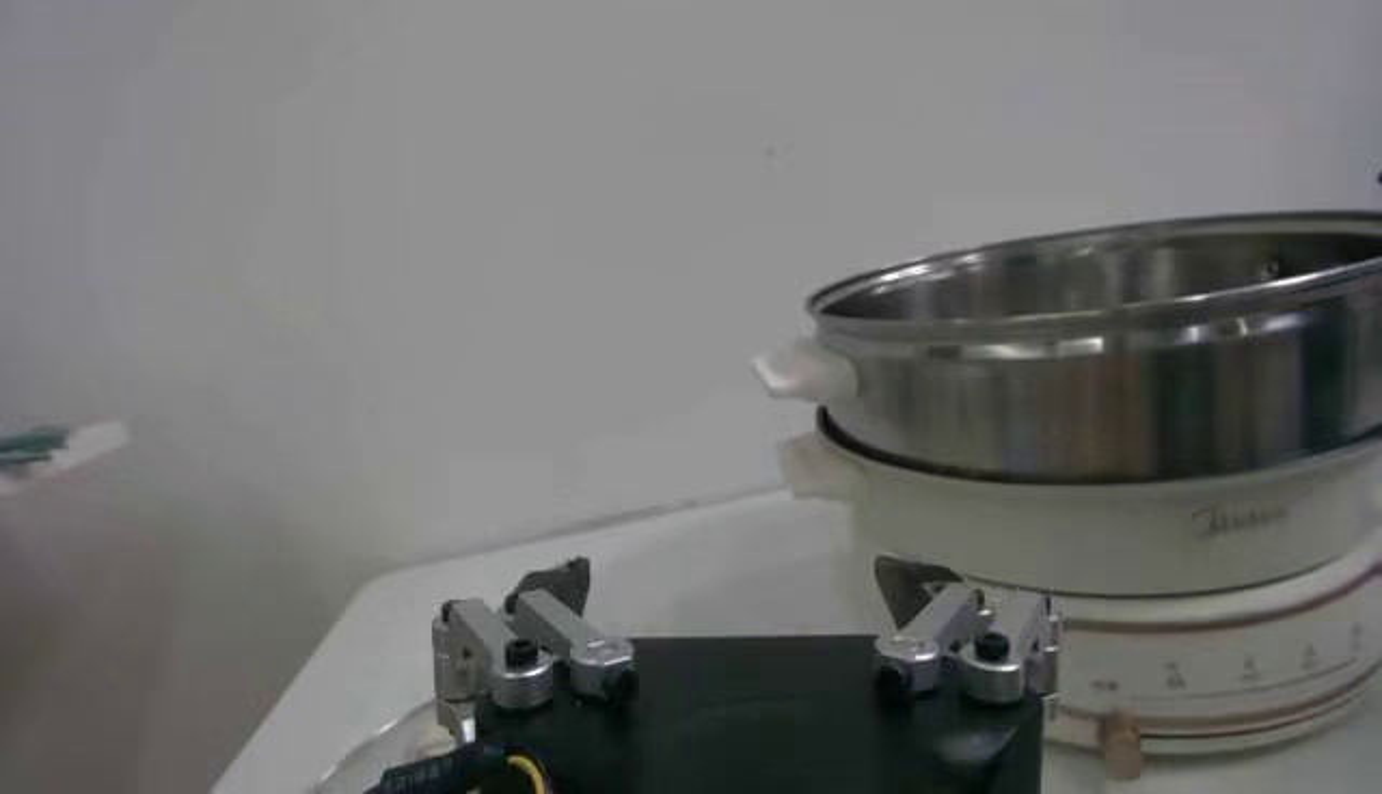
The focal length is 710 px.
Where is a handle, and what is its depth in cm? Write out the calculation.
Pixel: (804, 370)
Opposite edges: (756, 371), (854, 371)
Span in the image = 854 - 756 = 98 px
True span: about 5.4 cm
Depth = focal length * true span / span in the image = 710 * 5.4 / 98 = 39.1 cm
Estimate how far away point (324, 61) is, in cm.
59.2
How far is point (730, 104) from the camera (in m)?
0.635
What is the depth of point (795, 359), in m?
0.384
